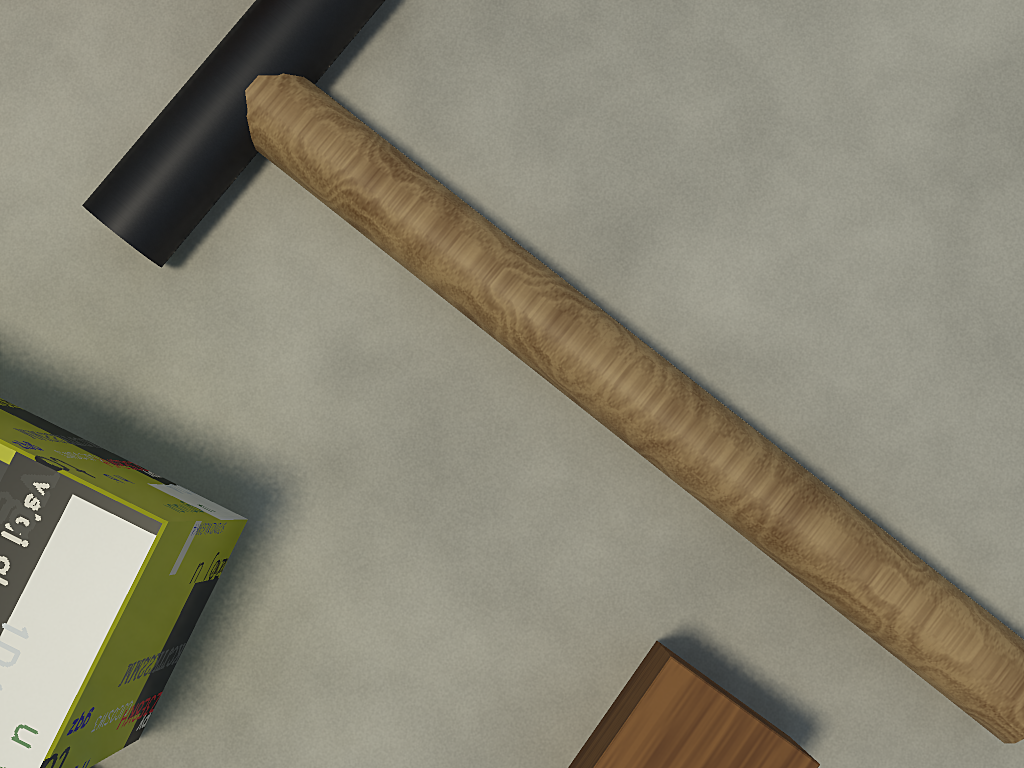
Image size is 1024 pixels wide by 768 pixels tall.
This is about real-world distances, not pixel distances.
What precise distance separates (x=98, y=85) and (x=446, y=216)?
118 mm

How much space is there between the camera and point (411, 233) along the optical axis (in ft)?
1.063

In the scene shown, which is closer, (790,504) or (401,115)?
(790,504)

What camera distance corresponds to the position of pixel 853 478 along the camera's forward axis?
13.33 inches

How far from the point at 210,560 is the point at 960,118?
9.68 inches

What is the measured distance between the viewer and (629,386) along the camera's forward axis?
31.7 centimetres

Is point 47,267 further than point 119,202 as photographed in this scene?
Yes

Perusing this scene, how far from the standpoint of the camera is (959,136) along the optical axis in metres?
0.348

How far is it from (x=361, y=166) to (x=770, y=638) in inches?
6.77

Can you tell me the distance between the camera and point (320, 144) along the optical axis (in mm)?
326

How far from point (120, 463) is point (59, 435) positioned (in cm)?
1.8

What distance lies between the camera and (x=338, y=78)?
35.4 cm

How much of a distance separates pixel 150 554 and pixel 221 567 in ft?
0.232

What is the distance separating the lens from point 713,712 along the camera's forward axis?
296mm

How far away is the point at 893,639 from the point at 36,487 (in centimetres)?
21.5

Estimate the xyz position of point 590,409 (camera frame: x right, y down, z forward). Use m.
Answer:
(0.021, 0.007, 0.325)

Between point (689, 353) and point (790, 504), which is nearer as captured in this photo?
point (790, 504)

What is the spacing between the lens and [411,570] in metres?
0.339

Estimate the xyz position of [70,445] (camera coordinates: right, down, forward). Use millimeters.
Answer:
(-116, 16, 316)

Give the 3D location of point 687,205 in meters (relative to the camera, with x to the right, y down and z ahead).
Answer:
(0.051, -0.052, 0.348)

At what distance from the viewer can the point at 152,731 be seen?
33.6 centimetres
